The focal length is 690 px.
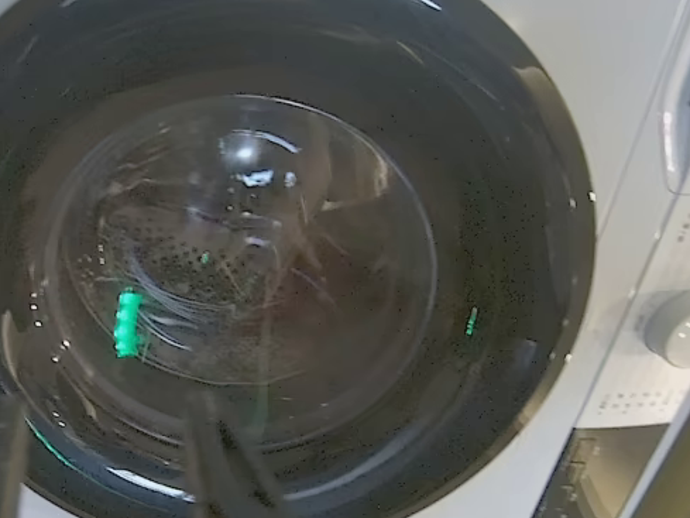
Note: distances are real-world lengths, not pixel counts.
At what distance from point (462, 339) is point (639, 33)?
21.3 cm

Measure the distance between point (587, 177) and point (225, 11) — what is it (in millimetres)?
229

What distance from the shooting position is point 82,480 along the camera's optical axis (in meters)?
0.541

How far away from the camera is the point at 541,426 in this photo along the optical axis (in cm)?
59.0

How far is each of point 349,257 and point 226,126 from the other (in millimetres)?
130

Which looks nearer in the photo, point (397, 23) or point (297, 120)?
point (397, 23)

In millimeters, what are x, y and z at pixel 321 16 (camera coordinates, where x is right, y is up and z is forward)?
(-15, 134, 412)

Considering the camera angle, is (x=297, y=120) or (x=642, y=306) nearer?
(x=297, y=120)

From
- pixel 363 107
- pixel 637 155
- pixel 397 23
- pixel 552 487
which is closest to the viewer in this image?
pixel 397 23

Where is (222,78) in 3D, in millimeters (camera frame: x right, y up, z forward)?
(-76, 113, 444)

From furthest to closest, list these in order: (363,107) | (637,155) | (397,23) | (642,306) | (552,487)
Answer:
(552,487) → (642,306) → (637,155) → (363,107) → (397,23)

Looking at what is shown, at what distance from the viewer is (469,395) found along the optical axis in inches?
21.74

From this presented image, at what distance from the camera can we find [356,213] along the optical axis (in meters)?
0.507

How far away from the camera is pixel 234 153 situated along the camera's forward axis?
482 millimetres

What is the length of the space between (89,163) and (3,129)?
65 millimetres

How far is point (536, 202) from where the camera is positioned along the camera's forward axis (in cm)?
47.3

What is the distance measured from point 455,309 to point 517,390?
0.240 feet

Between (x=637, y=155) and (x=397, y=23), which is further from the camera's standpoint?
(x=637, y=155)

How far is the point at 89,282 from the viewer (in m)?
0.513

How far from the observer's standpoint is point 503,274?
0.508 metres

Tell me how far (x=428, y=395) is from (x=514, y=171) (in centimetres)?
18.4

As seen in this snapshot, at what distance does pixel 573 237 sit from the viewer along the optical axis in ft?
1.576

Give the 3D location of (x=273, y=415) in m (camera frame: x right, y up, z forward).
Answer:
(-0.057, -0.129, 0.577)
